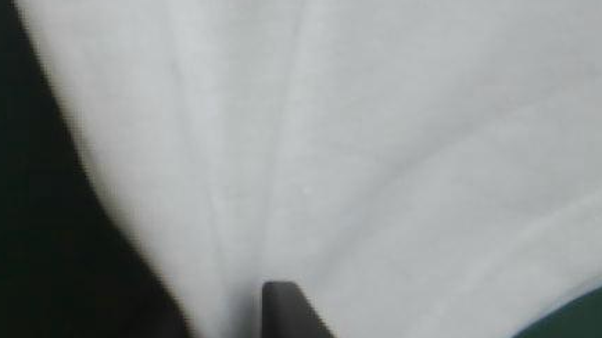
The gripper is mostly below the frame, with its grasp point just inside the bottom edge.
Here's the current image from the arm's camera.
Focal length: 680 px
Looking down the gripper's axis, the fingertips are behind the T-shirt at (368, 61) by 5.2 cm.
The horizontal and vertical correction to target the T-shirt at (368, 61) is 3.2 cm to the right and 3.6 cm up.
